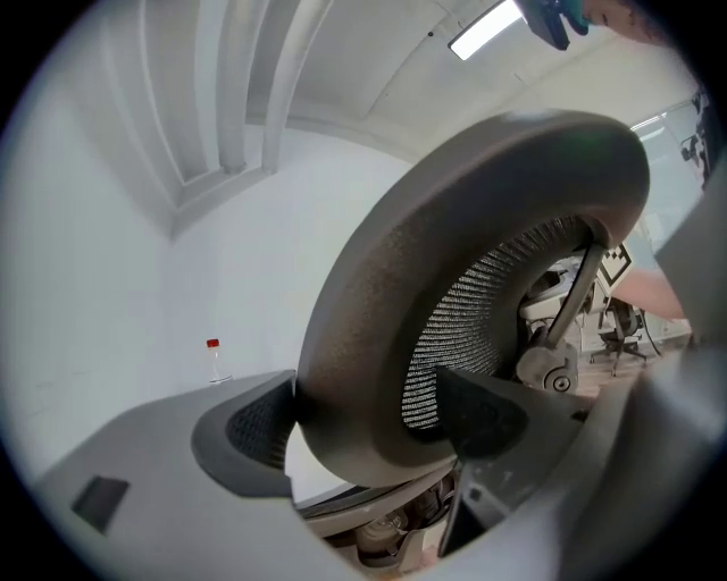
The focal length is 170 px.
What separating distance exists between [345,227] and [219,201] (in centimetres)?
73.0

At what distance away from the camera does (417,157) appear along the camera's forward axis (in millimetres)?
2039

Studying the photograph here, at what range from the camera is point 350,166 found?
1151mm

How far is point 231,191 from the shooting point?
2.363 ft

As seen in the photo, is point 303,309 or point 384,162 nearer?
point 303,309

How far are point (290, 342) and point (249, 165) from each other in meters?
1.063

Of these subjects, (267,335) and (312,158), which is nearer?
(267,335)

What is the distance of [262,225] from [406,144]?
229.0 centimetres

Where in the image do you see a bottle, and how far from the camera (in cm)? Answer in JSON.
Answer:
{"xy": [217, 367], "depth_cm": 34.1}

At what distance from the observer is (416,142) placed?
6.678ft

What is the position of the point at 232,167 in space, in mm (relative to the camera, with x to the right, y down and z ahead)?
(-760, -683, 698)

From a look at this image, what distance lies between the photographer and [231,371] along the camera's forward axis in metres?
0.580

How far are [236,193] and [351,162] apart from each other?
0.866 m

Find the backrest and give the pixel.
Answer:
(375,340)

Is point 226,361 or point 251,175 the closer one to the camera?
point 226,361

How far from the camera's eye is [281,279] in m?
0.770

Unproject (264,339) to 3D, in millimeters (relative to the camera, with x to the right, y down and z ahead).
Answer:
(-456, 231, 677)

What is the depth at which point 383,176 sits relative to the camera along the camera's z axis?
1.296 m

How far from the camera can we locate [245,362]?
24.34 inches
